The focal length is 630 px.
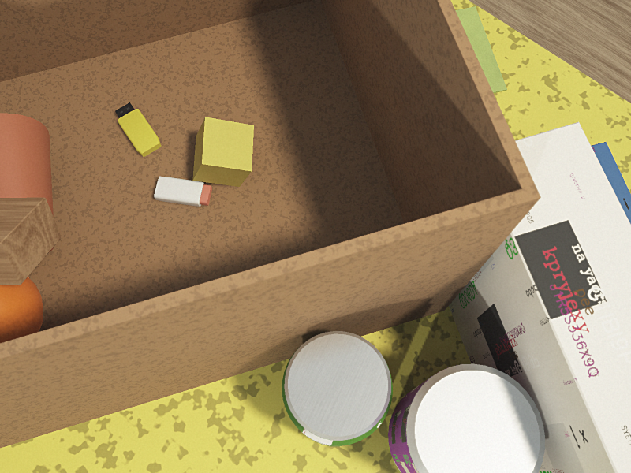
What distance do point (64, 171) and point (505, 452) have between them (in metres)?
0.385

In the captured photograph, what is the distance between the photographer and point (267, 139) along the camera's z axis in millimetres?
511

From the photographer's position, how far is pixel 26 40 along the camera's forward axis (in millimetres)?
497

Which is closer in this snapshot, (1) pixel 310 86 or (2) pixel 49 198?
(2) pixel 49 198

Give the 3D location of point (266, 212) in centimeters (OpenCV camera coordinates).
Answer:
(-3.8, -1.9, 49.1)

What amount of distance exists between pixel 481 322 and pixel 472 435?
3.43 inches

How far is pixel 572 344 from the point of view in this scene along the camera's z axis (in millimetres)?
293

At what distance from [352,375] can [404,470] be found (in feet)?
0.296

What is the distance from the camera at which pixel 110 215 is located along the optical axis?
0.492 m

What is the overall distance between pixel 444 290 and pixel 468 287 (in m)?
0.025

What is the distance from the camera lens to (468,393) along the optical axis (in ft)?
1.117

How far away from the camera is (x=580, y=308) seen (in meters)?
0.298

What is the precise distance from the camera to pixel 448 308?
467mm

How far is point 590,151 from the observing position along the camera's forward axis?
1.065ft

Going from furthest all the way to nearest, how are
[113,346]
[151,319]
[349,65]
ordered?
1. [349,65]
2. [113,346]
3. [151,319]

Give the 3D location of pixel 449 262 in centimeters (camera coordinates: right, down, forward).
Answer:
(6.8, 1.3, 32.1)

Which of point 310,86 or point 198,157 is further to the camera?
point 310,86
